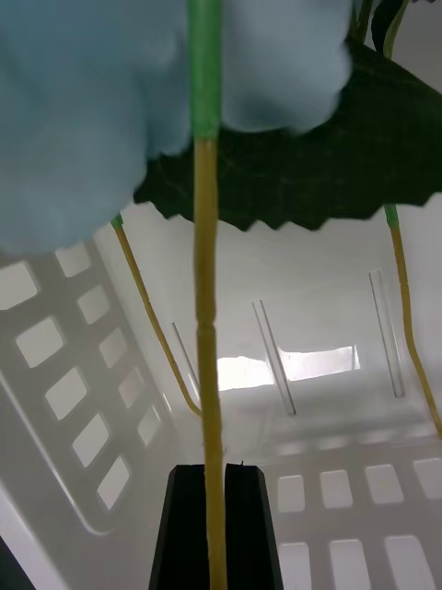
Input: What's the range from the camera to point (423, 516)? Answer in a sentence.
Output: The picture puts point (423, 516) at a depth of 0.171 metres.
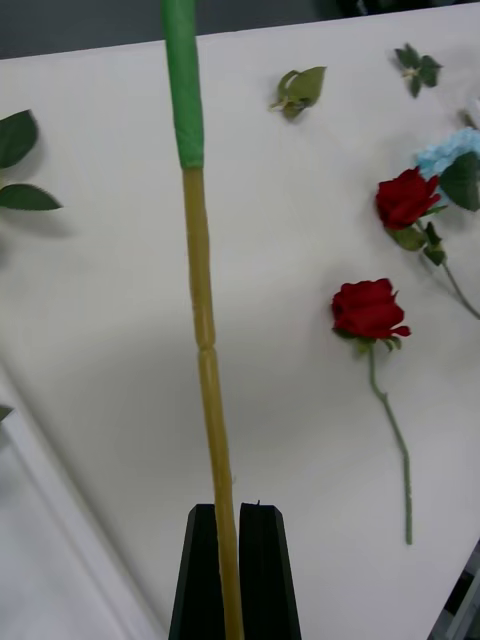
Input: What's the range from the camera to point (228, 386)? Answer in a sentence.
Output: The picture puts point (228, 386) at a depth of 0.385 metres.
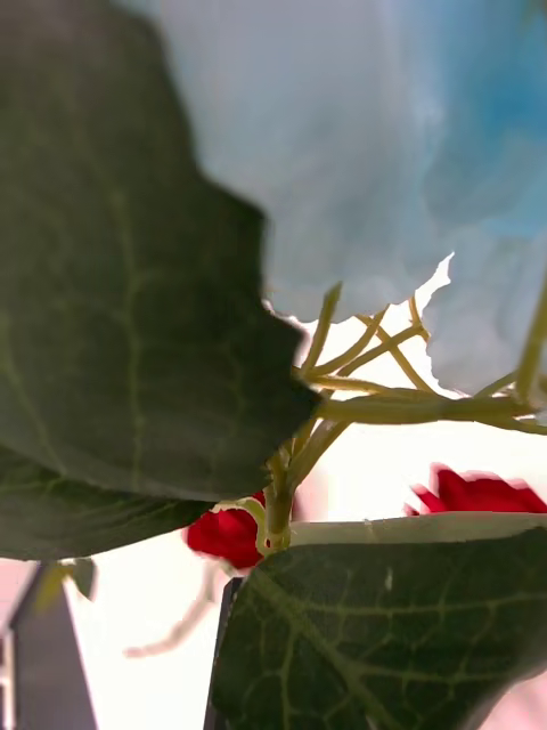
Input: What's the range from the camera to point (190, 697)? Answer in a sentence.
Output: The picture puts point (190, 697) at a depth of 0.393 metres.
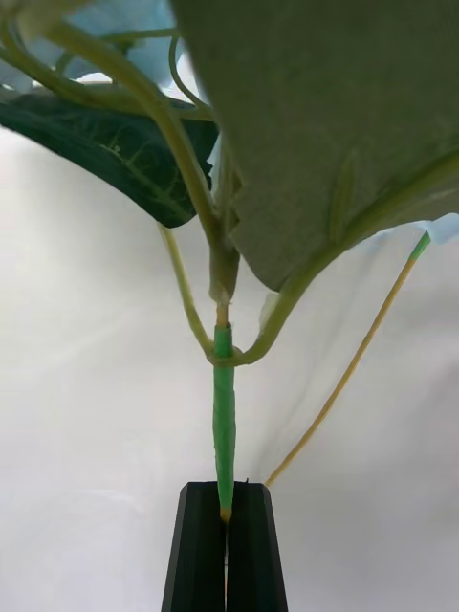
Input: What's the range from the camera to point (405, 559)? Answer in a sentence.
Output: The picture puts point (405, 559) at a depth of 0.207 metres.
